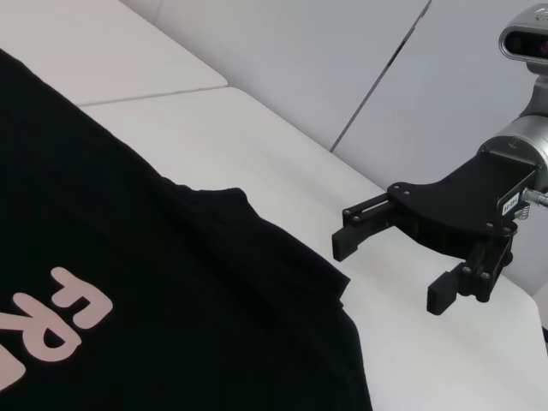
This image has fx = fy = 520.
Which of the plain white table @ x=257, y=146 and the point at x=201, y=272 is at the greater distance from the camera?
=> The plain white table @ x=257, y=146.
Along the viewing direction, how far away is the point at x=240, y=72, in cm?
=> ~87.4 cm.
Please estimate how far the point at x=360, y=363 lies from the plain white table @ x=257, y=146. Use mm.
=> ~359 mm.
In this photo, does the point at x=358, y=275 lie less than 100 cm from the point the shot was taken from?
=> Yes.
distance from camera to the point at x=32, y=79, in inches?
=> ~20.6 in.
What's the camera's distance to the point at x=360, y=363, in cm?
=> ~42.3 cm.
